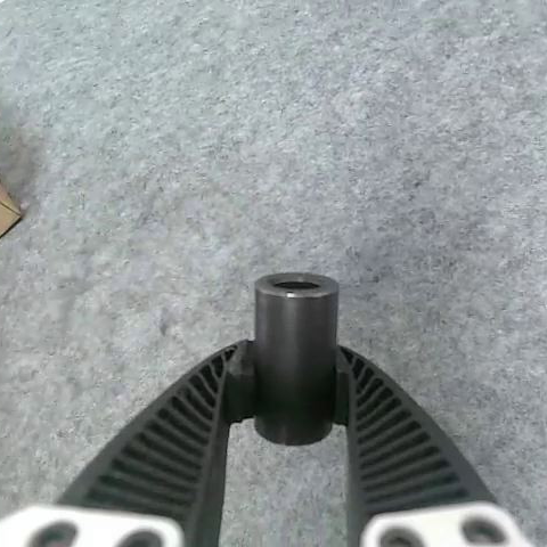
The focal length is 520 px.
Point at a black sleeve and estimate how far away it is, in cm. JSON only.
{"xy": [295, 325], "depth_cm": 12.0}
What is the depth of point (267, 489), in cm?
21.5
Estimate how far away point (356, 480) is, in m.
0.088
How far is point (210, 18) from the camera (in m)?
0.343
